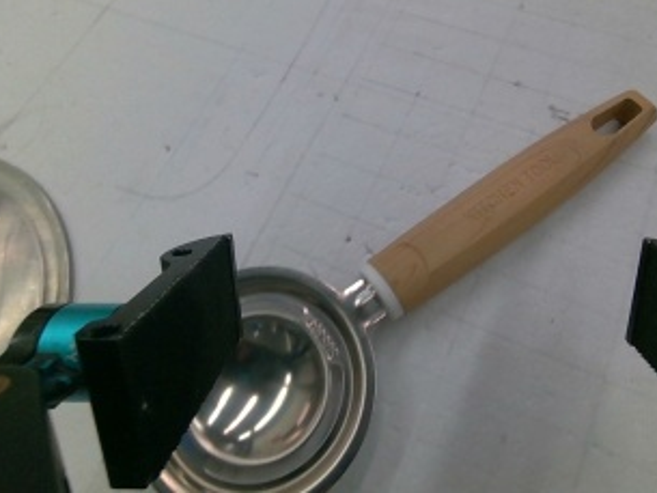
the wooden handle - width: 0.8 inches
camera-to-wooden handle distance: 6.0 inches
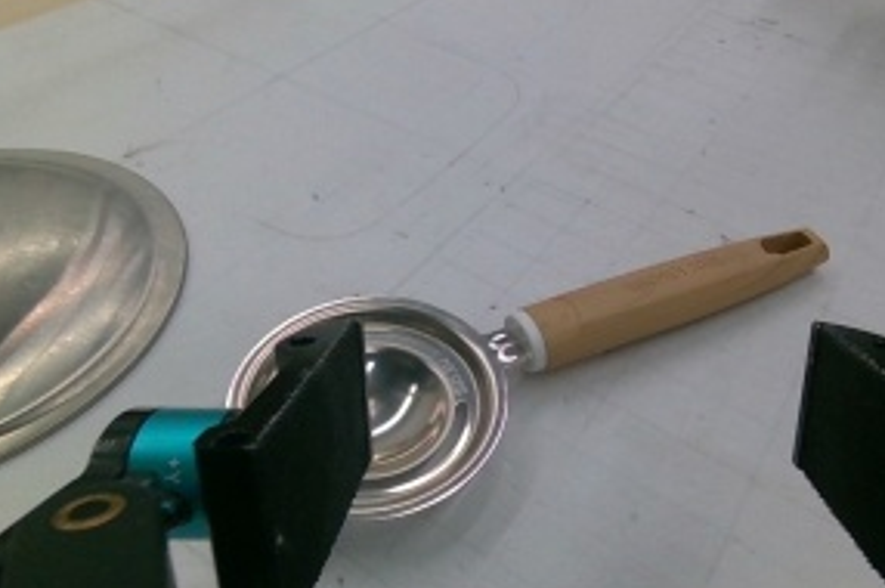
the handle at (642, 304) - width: 0.8 inches
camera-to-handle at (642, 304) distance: 8.1 inches
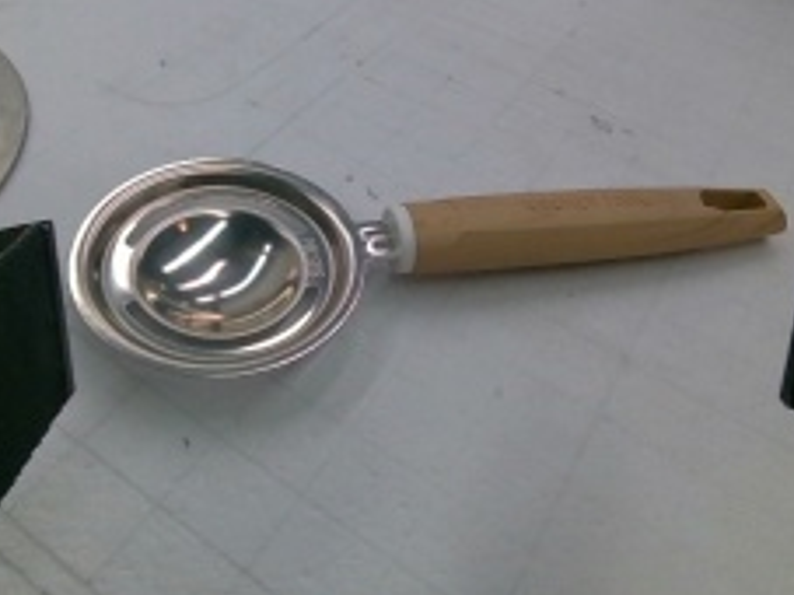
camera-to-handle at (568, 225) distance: 8.2 inches
